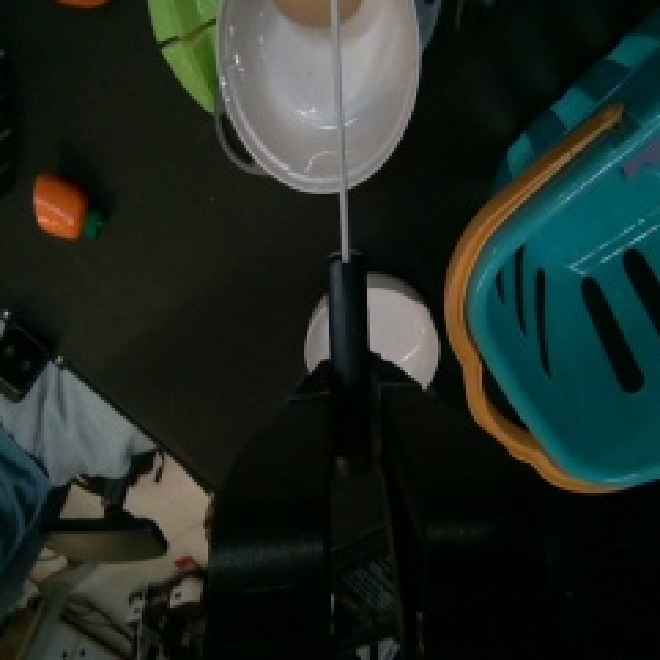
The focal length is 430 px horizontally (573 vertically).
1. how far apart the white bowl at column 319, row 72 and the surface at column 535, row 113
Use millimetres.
About 150 millimetres
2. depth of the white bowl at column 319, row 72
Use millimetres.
About 294 millimetres
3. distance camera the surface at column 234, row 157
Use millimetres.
About 281 millimetres
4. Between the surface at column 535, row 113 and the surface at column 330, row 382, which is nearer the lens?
The surface at column 330, row 382
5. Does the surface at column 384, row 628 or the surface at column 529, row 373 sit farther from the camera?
The surface at column 384, row 628
